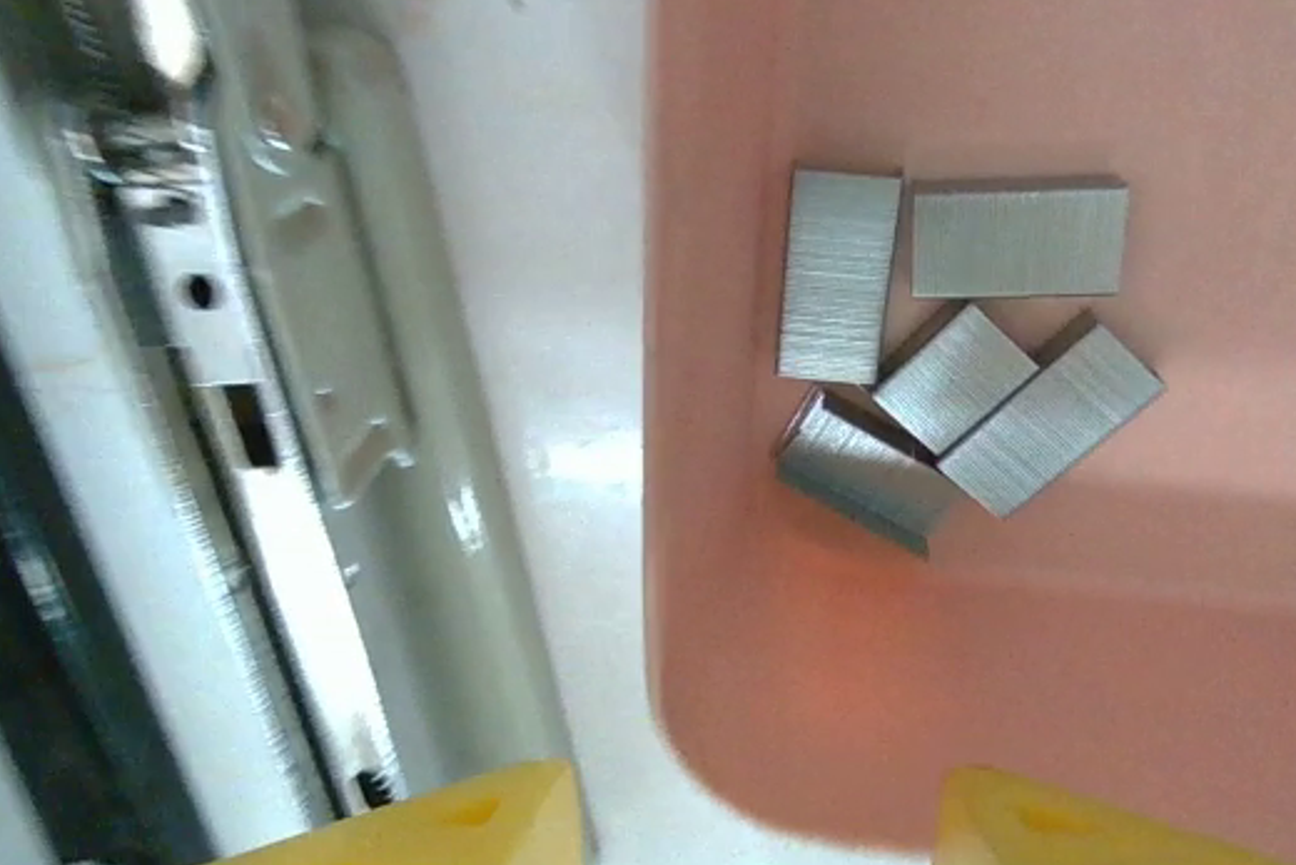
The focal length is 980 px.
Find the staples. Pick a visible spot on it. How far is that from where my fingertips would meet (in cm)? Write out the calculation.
Where the fingertips would meet: pixel (759, 809), depth ≈ 9.4 cm
Staples: pixel (950, 360), depth ≈ 11.8 cm
Forward = object depth - fingertip depth = 11.8 - 9.4 = 2.4 cm
Right of the fingertips ≈ 2.3 cm
Down from the fingertips ≈ -4.5 cm
Straight-line distance = √(forward² + right² + down²) = √(2.4² + 2.3² + (-4.5)²) = 5.6 cm
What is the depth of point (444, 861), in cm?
7.0
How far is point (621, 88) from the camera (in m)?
0.112
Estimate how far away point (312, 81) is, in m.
0.108
